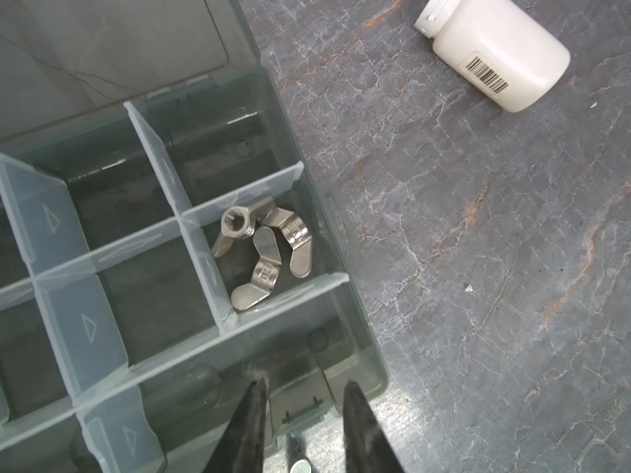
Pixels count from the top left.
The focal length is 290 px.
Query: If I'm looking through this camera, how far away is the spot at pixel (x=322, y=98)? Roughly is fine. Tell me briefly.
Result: In camera coordinates, the spot at pixel (x=322, y=98) has a depth of 9 in.
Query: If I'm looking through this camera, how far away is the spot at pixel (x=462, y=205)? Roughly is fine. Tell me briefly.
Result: In camera coordinates, the spot at pixel (x=462, y=205) has a depth of 9 in.
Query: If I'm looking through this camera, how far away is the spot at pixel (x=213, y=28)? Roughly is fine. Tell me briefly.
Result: In camera coordinates, the spot at pixel (x=213, y=28) has a depth of 8 in.
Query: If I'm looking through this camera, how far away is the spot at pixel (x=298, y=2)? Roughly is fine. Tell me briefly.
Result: In camera coordinates, the spot at pixel (x=298, y=2) has a depth of 9 in.
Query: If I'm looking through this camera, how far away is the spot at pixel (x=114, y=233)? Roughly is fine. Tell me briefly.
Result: In camera coordinates, the spot at pixel (x=114, y=233) has a depth of 7 in.
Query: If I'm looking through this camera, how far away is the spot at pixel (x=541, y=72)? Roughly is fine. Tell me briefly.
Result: In camera coordinates, the spot at pixel (x=541, y=72) has a depth of 8 in.
